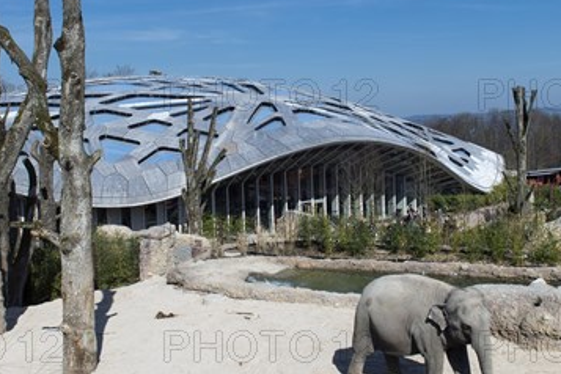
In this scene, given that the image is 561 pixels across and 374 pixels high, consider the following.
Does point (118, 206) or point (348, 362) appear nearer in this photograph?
point (348, 362)

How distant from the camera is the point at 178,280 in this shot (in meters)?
14.7

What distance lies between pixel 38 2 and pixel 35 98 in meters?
2.12

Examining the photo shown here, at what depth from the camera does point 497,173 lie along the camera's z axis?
119 feet

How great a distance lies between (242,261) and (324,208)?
11333 mm

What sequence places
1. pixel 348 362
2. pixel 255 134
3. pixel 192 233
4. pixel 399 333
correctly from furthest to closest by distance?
pixel 255 134
pixel 192 233
pixel 348 362
pixel 399 333

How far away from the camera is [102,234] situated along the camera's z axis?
693 inches

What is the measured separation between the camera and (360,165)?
93.8ft

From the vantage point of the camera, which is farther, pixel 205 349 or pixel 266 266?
pixel 266 266

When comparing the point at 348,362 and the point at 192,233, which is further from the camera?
the point at 192,233

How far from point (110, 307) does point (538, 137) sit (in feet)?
178

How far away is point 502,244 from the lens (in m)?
17.4

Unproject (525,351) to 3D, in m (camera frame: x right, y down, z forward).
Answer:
(3.08, 2.06, 9.68)

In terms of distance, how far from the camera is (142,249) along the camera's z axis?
52.0ft

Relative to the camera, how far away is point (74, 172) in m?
9.24

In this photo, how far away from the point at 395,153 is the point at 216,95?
7.42 meters

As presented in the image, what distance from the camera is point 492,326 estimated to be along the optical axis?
32.8ft

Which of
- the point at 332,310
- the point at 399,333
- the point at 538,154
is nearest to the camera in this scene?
the point at 399,333

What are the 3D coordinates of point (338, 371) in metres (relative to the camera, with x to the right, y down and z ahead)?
(0.69, 2.16, 9.15)

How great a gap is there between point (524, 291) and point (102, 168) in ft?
52.8

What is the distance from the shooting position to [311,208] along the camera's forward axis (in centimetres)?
2766

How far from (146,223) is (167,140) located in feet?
9.59

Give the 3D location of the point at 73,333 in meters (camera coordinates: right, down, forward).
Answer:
(-2.45, 1.73, 9.38)
